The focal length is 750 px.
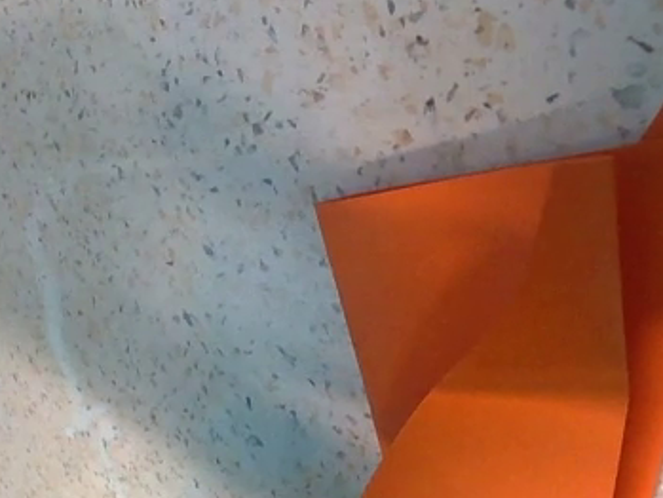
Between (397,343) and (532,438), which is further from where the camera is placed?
(397,343)

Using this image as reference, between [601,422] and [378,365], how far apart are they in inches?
2.01

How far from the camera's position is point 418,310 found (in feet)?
0.466

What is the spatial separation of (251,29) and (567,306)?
87mm

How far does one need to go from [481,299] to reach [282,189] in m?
0.055

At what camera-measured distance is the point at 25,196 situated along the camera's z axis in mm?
261

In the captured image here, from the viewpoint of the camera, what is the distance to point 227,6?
0.525 feet

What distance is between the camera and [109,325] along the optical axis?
245 millimetres

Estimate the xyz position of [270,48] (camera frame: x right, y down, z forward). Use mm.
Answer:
(-12, -41, 155)

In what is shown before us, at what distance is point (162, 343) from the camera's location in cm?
22.3

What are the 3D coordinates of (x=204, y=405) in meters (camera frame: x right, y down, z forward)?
(-0.037, 0.046, 0.217)

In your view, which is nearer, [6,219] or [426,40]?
[426,40]

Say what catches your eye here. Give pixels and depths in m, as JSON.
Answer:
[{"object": "paper", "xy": [538, 354], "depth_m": 0.120}]

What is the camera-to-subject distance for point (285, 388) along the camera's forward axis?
18.6 centimetres

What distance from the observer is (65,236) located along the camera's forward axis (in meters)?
0.247

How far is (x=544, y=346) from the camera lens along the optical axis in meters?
0.120

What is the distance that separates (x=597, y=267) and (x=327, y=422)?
0.285ft

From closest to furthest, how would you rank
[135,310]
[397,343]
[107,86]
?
1. [397,343]
2. [107,86]
3. [135,310]
